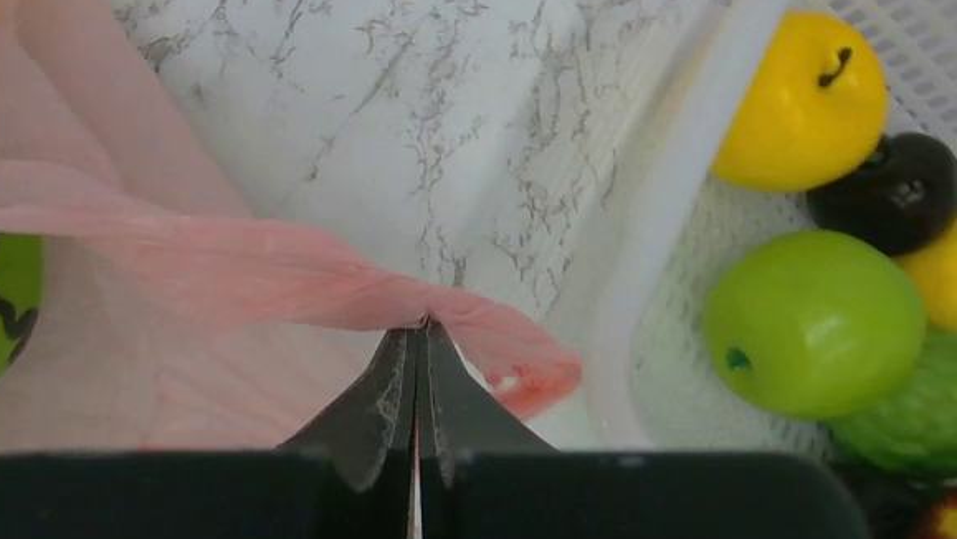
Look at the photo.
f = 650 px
Tell me which way the green apple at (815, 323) should move sideways to be centred in the frame.
Answer: left
From this view, does the green apple appear narrower than 4 cm?
Answer: no
If someone slid the green apple over to the yellow fruit at (809, 124), would it travel up or down in the frame?
Answer: up
